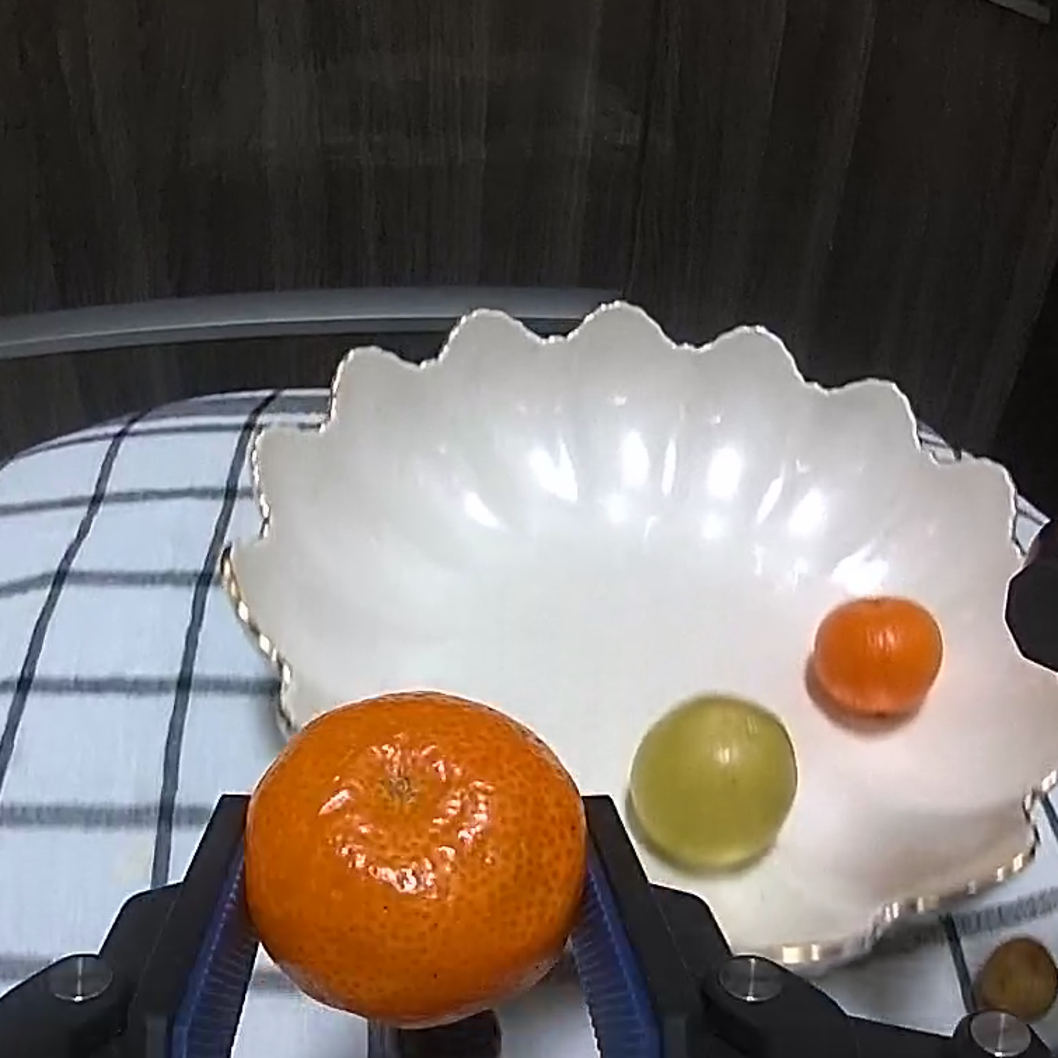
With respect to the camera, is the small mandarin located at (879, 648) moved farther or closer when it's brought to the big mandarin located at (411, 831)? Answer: Closer
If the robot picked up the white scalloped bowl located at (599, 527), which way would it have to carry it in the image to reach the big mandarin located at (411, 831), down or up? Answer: Down
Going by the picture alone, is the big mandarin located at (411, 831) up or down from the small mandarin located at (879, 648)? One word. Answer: Down
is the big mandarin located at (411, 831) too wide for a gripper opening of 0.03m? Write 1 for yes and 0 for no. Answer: 1
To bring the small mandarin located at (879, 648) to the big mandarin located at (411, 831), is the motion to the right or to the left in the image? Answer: Left
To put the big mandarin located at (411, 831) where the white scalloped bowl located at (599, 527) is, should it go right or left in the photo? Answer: Right
